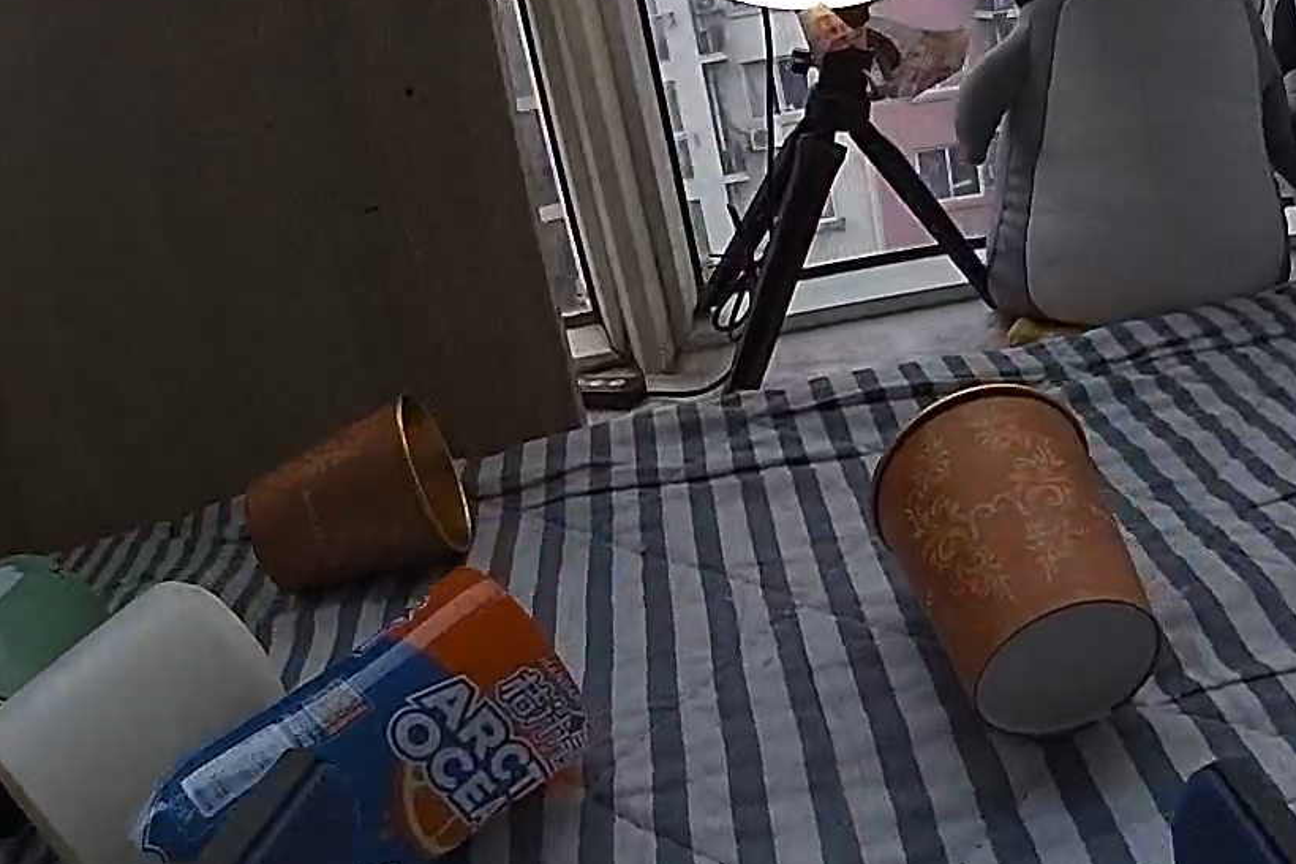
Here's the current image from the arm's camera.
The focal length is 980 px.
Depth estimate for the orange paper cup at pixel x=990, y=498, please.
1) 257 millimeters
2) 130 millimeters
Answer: 1)
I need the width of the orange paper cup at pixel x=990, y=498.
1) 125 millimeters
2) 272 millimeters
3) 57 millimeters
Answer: 3)
